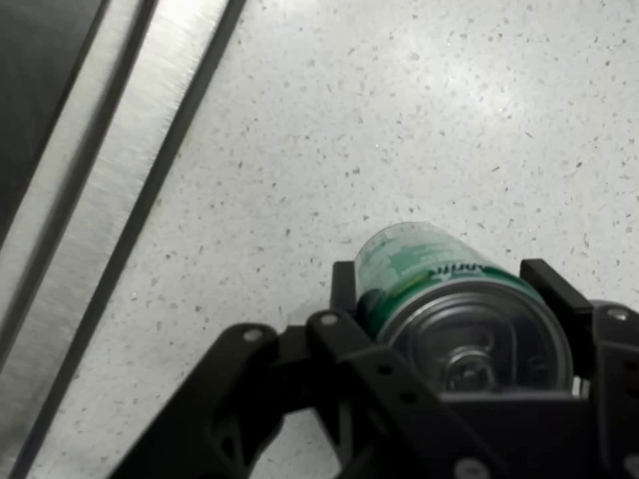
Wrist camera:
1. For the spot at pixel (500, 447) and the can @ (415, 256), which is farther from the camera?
The can @ (415, 256) is the more distant one.
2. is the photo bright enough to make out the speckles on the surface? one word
yes
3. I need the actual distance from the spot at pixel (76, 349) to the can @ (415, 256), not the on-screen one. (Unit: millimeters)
It's about 155 mm.
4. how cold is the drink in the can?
can't tell from a photo
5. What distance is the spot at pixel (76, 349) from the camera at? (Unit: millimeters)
Approximately 218 mm.
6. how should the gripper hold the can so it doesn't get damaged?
grip it gently around the sides, since squeezing too hard could dent the thin metal.
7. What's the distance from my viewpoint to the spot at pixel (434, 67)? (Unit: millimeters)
219 mm, roughly.
